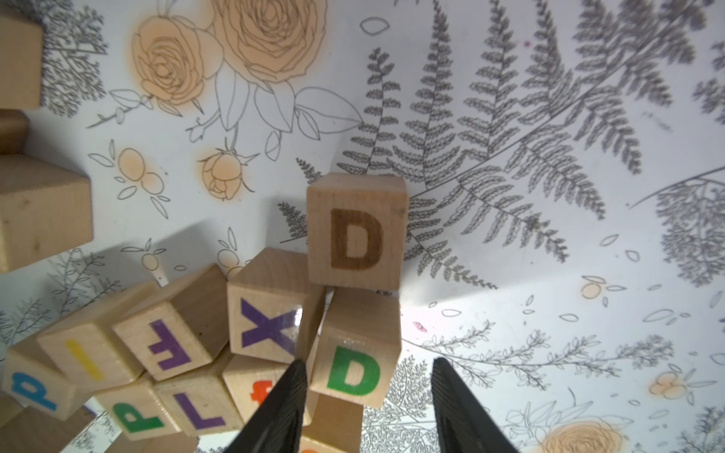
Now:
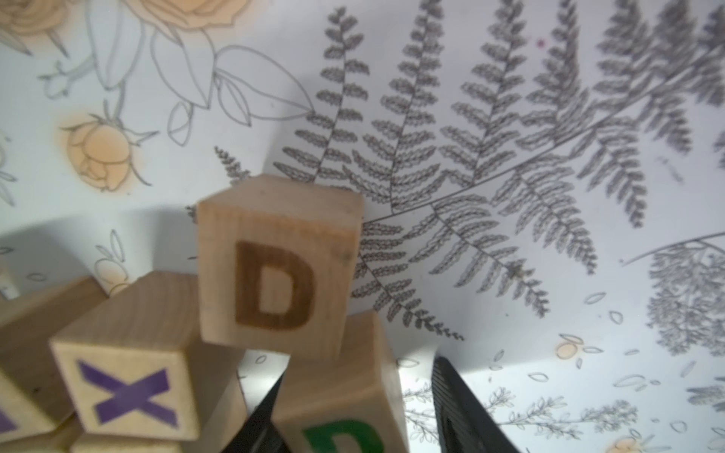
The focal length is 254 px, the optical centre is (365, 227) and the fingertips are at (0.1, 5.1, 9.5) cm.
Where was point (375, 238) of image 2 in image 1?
[415, 210]
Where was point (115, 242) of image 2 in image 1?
[231, 236]
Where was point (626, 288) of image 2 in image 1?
[637, 228]
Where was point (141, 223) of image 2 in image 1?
[248, 220]
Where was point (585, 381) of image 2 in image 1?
[614, 318]
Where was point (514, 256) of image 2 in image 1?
[531, 211]
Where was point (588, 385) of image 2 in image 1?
[617, 322]
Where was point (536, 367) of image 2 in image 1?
[566, 309]
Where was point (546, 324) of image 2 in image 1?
[568, 267]
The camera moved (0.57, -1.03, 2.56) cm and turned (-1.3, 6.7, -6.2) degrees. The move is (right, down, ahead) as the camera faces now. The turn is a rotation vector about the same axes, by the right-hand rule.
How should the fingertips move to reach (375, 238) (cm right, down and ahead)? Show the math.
Same point in image 1: (415, 210)
Lens distortion: small, but non-square pixels can throw off triangulation
Estimated depth ≈ 7.9 cm
Right of the camera = (x - centre x) × depth / focal length = (375 - 365) × 7.9 / 254 = 0.3 cm
Down from the camera = (y - centre y) × depth / focal length = (238 - 227) × 7.9 / 254 = 0.3 cm
From the fingertips = (right, down, depth) - fingertips = (0.3, 0.3, 7.9) - (0.1, 5.1, 9.5) = (0.2, -4.8, -1.6) cm
Between the fingers? no
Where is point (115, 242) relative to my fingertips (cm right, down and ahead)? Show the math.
Same point in image 1: (231, 236)
Lens distortion: small
Corrected for the turn = (231, 236) rotated by (1.3, -6.7, 6.2) degrees = (190, 213)
Parallax in x = 190 - 115 = 75 px
Pixels from centre = 190 - 365 = -175 px
Depth = (focal length × move right - pixels from centre × move ahead) / parallax = (254 × 0.57 - (-175) × 2.56) / 75 = (144.78 - (-448)) / 75 = 592.78 / 75 = 7.9 cm
Right of the camera = (x - centre x) × depth / focal length = (115 - 365) × 7.9 / 254 = -7.8 cm
Down from the camera = (y - centre y) × depth / focal length = (242 - 227) × 7.9 / 254 = 0.5 cm
From the fingertips = (right, down, depth) - fingertips = (-7.8, 0.5, 7.9) - (0.1, 5.1, 9.5) = (-7.9, -4.6, -1.6) cm
Between the fingers? no
